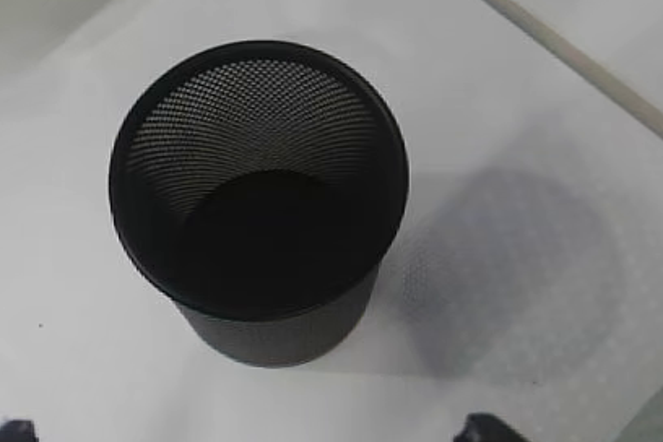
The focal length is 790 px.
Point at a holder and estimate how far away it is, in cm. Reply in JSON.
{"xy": [262, 199], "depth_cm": 32.0}
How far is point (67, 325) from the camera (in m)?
0.320
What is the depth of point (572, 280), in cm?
30.9
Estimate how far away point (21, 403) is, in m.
0.314
